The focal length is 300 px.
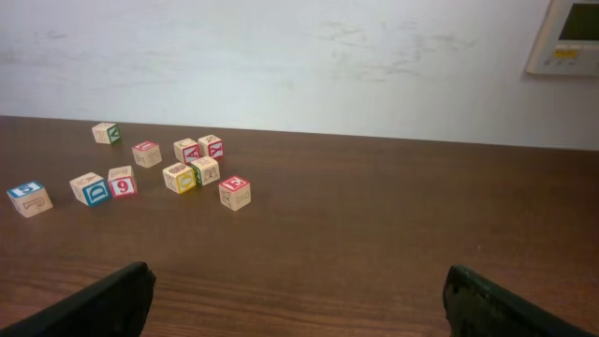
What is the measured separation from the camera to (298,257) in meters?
0.33

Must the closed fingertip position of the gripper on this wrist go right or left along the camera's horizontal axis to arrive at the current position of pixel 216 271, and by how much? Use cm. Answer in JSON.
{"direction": "left", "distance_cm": 8.2}

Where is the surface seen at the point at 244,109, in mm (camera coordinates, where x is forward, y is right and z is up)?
(617, -106, 116)

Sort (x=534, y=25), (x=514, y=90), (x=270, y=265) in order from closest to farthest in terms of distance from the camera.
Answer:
(x=270, y=265)
(x=534, y=25)
(x=514, y=90)

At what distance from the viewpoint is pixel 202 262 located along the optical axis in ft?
1.05

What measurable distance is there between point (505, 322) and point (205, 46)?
0.60m

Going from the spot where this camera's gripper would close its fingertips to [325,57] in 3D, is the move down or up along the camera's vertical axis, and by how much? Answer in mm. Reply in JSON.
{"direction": "up", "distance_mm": 234}

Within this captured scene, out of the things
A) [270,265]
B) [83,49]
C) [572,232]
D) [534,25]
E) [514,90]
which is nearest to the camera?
[270,265]

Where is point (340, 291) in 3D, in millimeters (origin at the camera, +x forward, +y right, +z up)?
(293, 42, -120)

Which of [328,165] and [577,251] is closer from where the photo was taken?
[577,251]

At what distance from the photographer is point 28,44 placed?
23.38 inches

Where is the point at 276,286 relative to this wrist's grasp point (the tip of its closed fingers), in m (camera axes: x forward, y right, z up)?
(0.201, -0.020, -0.082)

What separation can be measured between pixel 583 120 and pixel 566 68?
0.390ft

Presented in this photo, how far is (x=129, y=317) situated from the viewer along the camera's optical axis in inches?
3.26

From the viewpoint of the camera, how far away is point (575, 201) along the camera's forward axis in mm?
435

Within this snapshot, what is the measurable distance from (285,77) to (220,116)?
0.531 feet

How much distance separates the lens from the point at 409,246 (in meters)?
0.35

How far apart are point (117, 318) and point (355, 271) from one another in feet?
0.88

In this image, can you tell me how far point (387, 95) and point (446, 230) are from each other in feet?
0.96

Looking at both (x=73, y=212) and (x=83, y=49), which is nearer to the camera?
(x=73, y=212)

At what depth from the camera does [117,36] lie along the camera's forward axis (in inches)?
22.40

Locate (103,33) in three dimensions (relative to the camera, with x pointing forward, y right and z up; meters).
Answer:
(0.569, -0.366, 0.254)

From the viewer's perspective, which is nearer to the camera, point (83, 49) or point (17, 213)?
point (17, 213)

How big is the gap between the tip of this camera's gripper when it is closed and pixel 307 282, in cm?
22.3

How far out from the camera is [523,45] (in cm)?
50.5

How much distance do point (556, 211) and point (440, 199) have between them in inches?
6.10

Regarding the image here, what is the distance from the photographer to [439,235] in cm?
36.7
